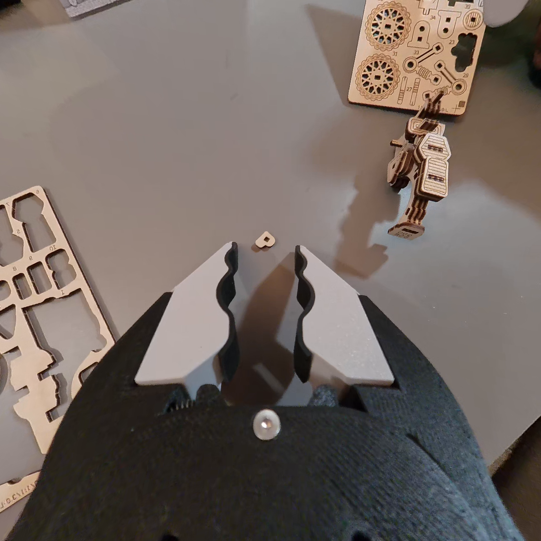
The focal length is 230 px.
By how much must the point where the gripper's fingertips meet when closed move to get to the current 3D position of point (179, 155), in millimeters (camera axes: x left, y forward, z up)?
(67, 14, 70)

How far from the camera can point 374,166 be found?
6.87 inches

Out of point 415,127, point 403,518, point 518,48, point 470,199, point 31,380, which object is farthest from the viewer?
point 518,48

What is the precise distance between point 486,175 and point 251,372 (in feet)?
0.753

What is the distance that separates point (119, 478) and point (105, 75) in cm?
25.5

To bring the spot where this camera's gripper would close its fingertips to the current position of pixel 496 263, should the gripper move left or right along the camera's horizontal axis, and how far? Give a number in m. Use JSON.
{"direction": "right", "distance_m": 0.162}

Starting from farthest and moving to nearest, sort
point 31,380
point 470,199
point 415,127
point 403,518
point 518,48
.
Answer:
1. point 518,48
2. point 470,199
3. point 415,127
4. point 31,380
5. point 403,518

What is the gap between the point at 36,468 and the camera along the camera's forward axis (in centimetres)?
12.0

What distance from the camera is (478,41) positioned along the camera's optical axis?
0.575ft

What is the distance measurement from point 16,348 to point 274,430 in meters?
0.167

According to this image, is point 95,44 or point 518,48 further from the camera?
point 518,48

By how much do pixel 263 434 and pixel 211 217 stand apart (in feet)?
0.445

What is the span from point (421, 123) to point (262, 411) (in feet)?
0.624

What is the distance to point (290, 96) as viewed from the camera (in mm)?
184

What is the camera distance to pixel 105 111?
0.560ft

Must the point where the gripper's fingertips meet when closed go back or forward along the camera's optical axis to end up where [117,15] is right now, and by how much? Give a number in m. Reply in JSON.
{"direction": "forward", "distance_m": 0.038}

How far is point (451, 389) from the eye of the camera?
142 millimetres

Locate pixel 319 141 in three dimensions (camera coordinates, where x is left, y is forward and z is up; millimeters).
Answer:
(-38, 176, 100)

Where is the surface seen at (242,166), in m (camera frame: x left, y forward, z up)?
(0.021, 0.168, 0.077)

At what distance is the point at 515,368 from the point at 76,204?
1.015 feet

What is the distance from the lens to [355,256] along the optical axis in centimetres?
15.8

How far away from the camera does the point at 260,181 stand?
0.166 m

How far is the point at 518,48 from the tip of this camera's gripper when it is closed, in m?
0.302

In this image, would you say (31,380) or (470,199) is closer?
(31,380)

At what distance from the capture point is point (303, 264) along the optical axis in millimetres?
122

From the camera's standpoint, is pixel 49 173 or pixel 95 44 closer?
pixel 49 173

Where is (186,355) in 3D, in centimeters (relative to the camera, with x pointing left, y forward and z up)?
(2.6, 6.9, -2.6)
